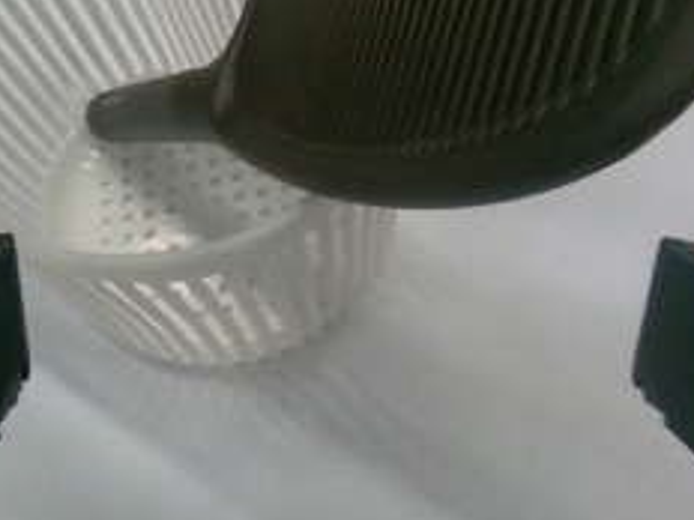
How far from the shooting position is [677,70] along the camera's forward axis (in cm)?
6.5

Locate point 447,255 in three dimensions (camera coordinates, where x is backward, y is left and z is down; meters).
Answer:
(-0.212, -0.031, -0.002)

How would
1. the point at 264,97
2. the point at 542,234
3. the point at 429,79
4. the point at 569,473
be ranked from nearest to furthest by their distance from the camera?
the point at 429,79 → the point at 264,97 → the point at 569,473 → the point at 542,234

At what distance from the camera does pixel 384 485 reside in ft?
0.610

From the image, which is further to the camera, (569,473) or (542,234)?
(542,234)

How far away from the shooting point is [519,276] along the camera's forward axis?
0.208 metres

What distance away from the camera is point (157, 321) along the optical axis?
0.509 feet

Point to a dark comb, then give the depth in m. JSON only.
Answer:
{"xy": [489, 37], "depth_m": 0.084}

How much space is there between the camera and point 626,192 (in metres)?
0.217

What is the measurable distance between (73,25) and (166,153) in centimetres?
5.4

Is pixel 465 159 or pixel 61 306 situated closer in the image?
pixel 465 159

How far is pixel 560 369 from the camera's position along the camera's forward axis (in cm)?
19.6

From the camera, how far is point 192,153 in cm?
23.2

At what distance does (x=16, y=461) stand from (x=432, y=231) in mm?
150

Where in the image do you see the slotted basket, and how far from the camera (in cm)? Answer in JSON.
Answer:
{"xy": [130, 216], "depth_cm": 22.5}

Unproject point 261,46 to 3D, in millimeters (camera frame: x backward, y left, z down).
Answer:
(-133, 18, -45)

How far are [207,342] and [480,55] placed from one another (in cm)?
11.3

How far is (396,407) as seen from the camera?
0.194 meters

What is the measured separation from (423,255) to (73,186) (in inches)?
5.07
